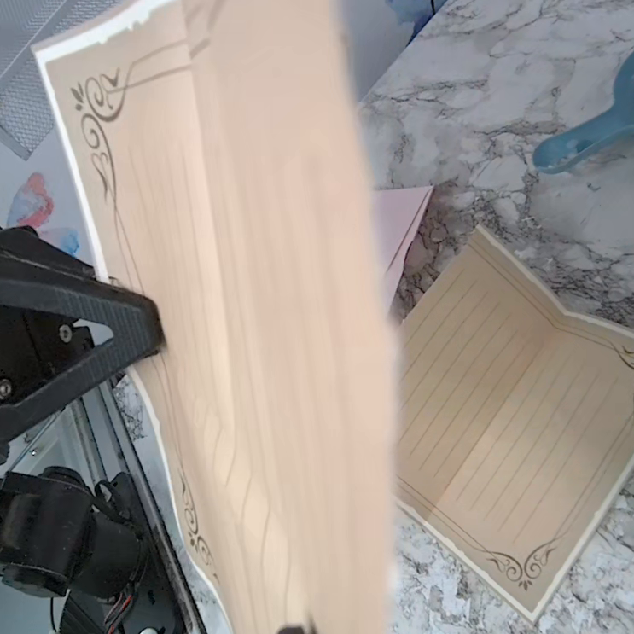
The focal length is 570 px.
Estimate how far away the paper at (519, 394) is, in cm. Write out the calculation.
Actual span ≈ 18.1 cm
Endpoints: (433, 532), (570, 313)
Apparent span = √((570 − 433)² + (532 − 313)²) = 258 px
Depth = focal length × actual span / apparent span = 570 × 18.1 / 258 = 40.0 cm
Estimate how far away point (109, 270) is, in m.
0.203
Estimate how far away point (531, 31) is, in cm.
61.1
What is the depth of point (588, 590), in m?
0.339
